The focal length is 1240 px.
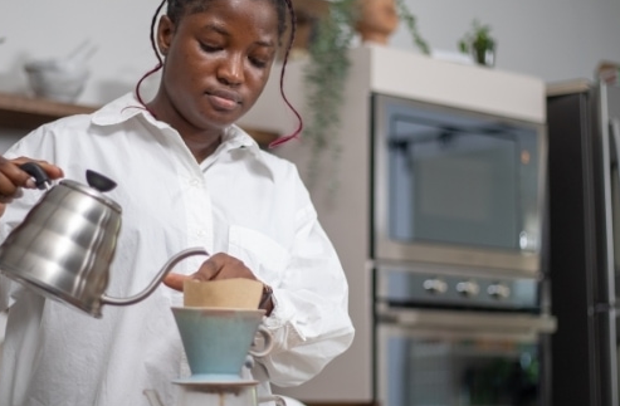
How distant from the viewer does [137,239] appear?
164 cm

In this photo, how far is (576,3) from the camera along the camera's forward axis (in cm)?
473

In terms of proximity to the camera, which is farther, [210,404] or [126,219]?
[126,219]

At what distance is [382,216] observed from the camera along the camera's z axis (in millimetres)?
3324

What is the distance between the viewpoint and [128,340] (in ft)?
5.25

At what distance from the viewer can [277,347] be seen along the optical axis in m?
1.50

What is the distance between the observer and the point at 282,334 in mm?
1473

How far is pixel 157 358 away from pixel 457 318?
1.90 metres

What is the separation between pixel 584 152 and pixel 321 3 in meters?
0.93

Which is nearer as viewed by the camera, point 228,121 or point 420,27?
point 228,121

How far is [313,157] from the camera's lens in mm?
3405

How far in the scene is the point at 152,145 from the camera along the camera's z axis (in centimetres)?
173

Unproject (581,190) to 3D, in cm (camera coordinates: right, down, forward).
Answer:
(82, -4, 378)

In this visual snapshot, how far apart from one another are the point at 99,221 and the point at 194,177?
56 cm

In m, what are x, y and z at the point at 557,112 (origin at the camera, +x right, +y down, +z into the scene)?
(0.77, -0.28, 3.89)

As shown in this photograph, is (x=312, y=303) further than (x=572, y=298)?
No

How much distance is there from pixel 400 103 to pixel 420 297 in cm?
53

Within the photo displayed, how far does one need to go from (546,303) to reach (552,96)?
26.8 inches

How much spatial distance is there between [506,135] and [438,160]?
0.30m

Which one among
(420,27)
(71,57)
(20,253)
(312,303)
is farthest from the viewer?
(420,27)

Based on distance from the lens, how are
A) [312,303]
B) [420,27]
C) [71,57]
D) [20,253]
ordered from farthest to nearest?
[420,27], [71,57], [312,303], [20,253]

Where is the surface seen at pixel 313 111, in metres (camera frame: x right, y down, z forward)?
(0.01, -0.25, 3.38)

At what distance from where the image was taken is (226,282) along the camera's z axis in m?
1.21
